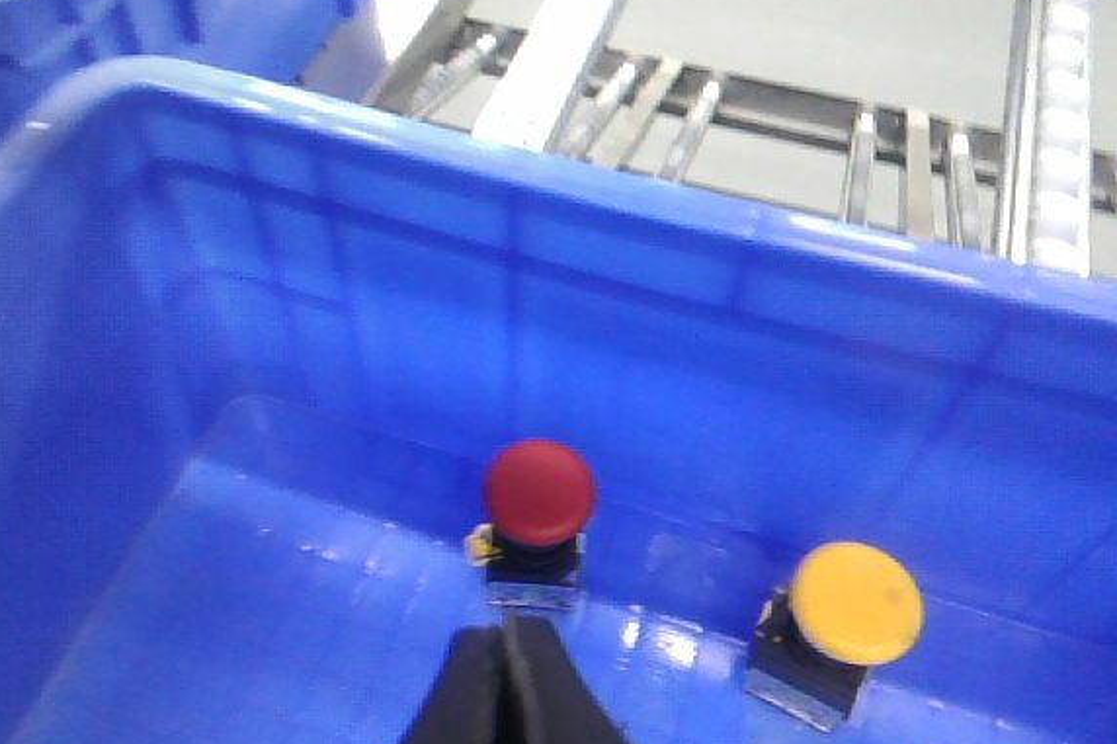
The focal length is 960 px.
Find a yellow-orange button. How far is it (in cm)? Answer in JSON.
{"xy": [854, 600], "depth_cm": 29.1}
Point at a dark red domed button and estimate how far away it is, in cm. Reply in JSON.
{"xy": [541, 485], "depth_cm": 31.8}
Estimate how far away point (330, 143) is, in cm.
29.0
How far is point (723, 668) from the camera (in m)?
0.359
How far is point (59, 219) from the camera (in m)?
0.296
